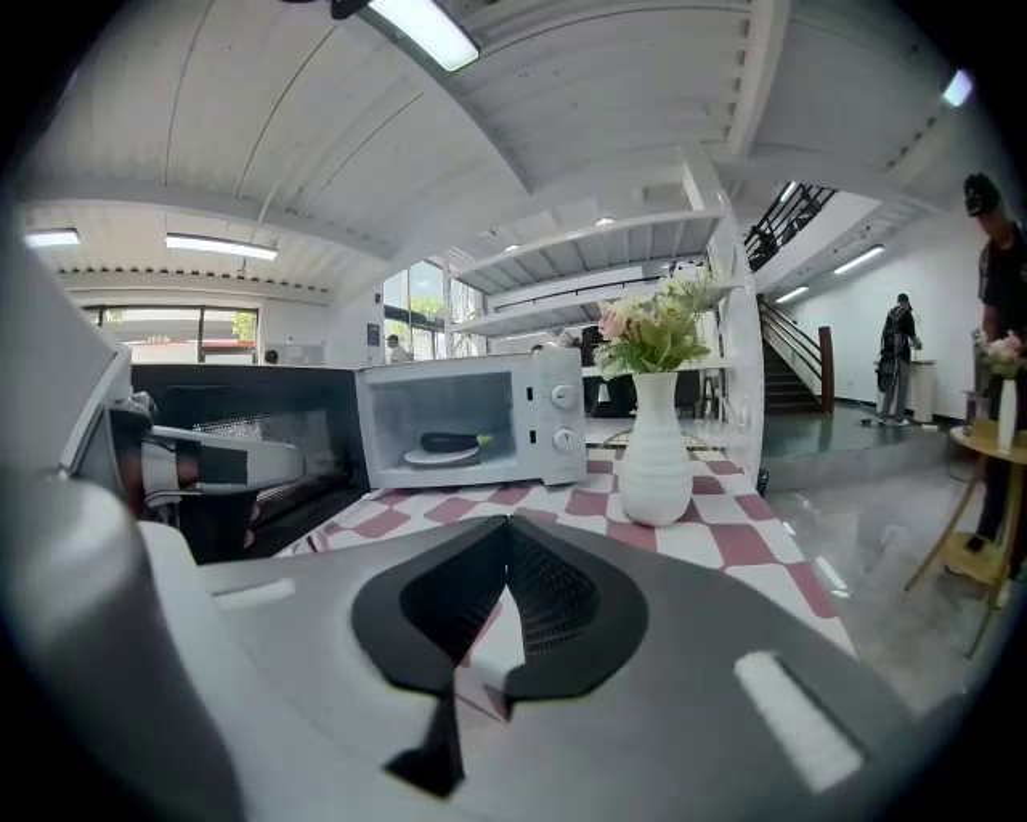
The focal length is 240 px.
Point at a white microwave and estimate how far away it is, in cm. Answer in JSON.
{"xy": [501, 418], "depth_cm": 50.7}
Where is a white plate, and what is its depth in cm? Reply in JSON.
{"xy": [419, 458], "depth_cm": 45.9}
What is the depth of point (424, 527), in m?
0.320
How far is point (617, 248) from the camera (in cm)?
140.2
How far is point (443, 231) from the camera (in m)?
2.312
